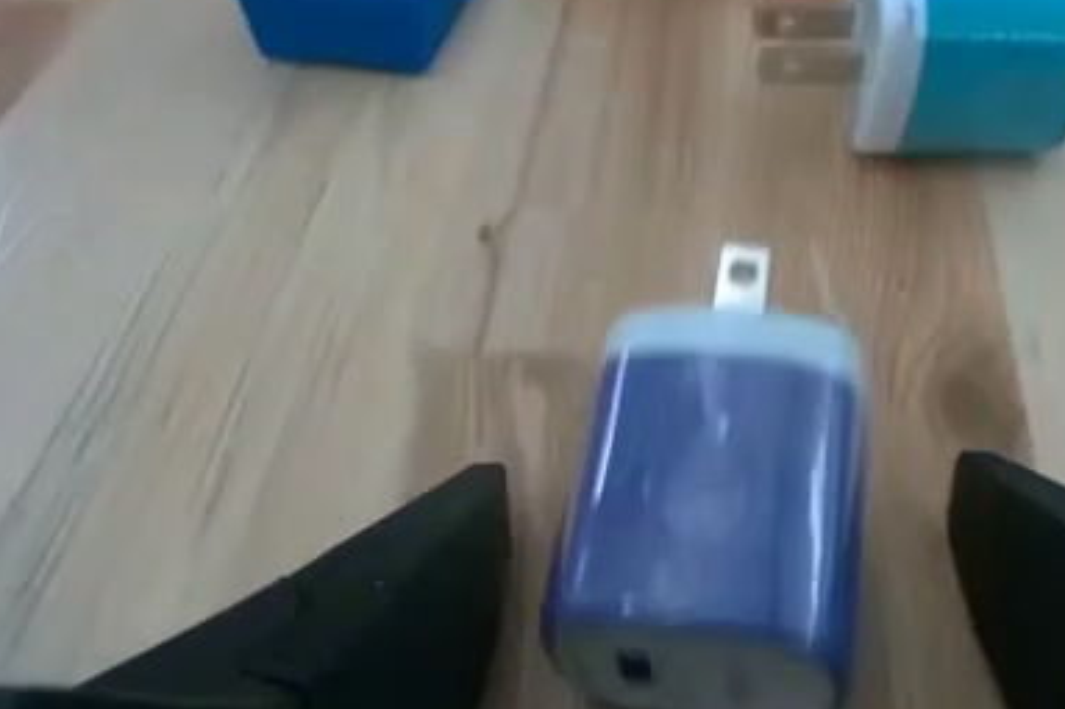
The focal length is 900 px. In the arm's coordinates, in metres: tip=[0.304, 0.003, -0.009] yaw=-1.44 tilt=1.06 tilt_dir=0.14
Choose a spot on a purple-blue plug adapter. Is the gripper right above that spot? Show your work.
Purple-blue plug adapter: pixel (707, 507)
Where the gripper would land: (740, 490)
Error right in the picture ≈ -0.005 m
Error up in the picture ≈ -0.015 m
Picture right, in the arm's axes = (cos(yaw), sin(yaw)) = (cos(-1.44), sin(-1.44)) = (0.130, -0.991)
Picture up, in the arm's axes = (-sin(yaw), cos(yaw)) = (0.991, 0.130)
Move = error right · picture right + error up · picture up = -0.005 · (0.130, -0.991) + (-0.015) · (0.991, 0.130) = (-0.016, 0.003) m
New position = tip + move = (0.304, 0.003) + (-0.016, 0.003) = (0.288, 0.006) m
Distance to move = √((-0.016)² + 0.003²) = 0.016 m
Lined up (within 0.02 m)? 0.016 < 0.02, so yes
